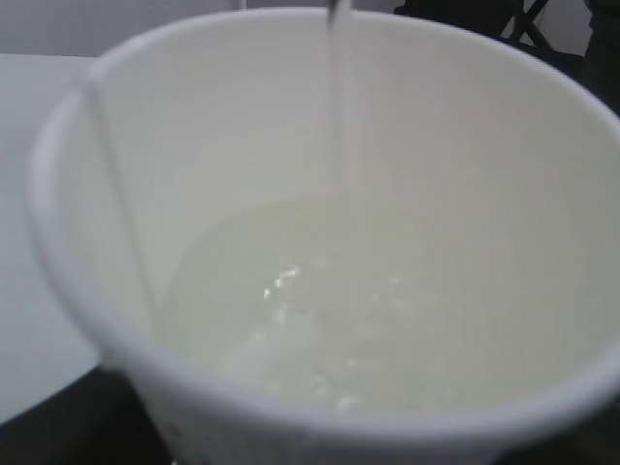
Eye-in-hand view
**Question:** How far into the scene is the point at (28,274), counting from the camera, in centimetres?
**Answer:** 28 centimetres

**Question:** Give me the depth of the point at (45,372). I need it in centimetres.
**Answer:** 23 centimetres

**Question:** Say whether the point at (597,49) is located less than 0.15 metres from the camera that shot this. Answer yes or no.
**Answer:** no

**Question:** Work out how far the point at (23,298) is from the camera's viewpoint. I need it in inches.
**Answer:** 10 inches

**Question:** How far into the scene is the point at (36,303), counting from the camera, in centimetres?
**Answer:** 26 centimetres

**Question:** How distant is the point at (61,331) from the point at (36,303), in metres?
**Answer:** 0.03 metres

